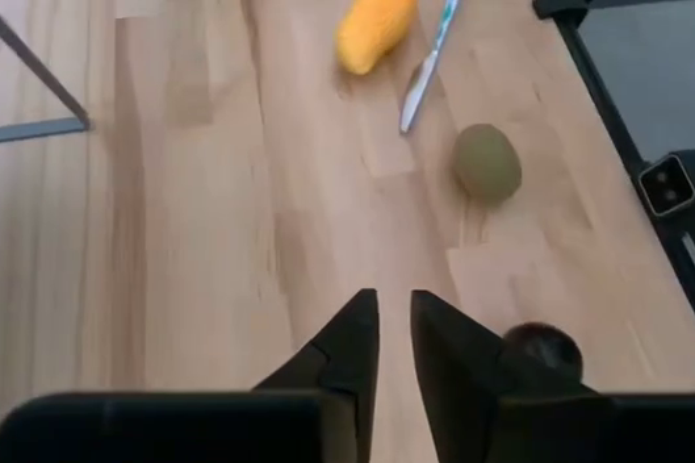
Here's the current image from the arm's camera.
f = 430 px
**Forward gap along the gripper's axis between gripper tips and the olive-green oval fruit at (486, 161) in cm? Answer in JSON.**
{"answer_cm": 25.9}

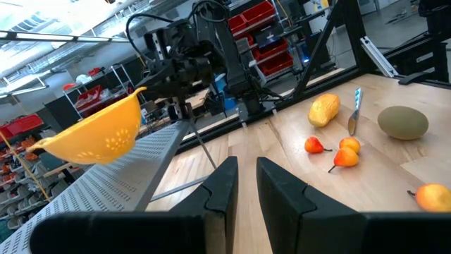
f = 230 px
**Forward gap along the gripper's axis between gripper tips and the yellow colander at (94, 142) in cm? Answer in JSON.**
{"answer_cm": 19.9}

